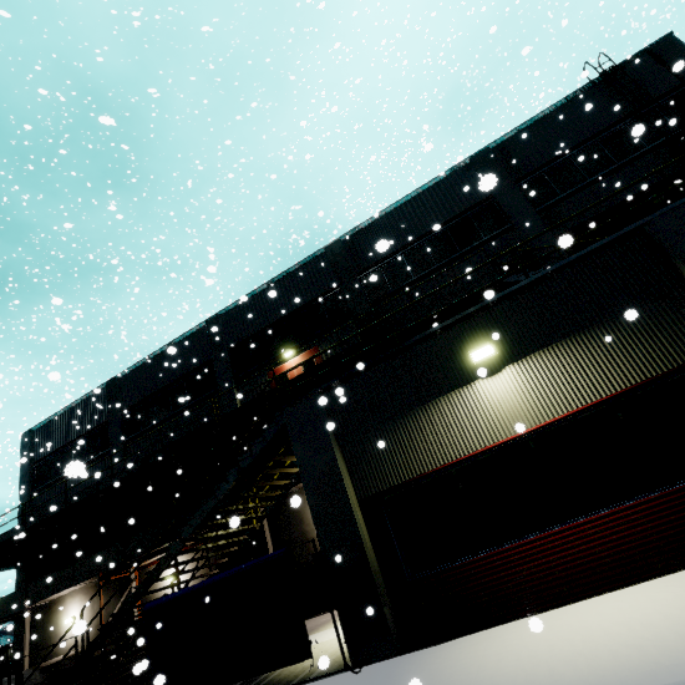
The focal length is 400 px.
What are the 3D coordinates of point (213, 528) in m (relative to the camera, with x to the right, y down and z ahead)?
(-5.94, 8.61, 18.93)

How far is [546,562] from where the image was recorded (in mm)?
6388

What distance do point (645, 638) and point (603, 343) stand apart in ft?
14.5

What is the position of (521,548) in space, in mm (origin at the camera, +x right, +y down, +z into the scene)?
(2991, 3437, 6592)

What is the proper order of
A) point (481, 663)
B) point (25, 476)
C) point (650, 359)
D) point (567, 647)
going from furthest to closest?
1. point (25, 476)
2. point (650, 359)
3. point (481, 663)
4. point (567, 647)

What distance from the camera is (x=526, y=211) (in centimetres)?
1605

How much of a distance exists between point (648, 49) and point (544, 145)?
531cm

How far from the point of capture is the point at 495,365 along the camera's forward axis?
755 centimetres

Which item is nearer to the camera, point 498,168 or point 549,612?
point 549,612

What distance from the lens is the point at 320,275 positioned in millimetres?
20164

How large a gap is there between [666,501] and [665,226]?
15.0 ft

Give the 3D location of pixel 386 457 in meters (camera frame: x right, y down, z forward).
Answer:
(0.90, 2.31, 8.02)

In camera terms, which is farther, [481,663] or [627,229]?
[627,229]

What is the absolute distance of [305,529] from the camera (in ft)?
55.4

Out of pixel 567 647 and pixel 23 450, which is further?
pixel 23 450

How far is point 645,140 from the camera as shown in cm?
1501

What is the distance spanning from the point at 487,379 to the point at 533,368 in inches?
33.3

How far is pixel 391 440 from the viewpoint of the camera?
8073 mm

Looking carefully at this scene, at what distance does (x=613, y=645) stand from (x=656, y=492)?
2.99 meters

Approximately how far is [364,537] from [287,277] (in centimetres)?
1565

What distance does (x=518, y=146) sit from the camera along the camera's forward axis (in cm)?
1722

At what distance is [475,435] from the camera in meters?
7.38

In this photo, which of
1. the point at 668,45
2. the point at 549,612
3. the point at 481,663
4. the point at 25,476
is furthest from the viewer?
the point at 25,476
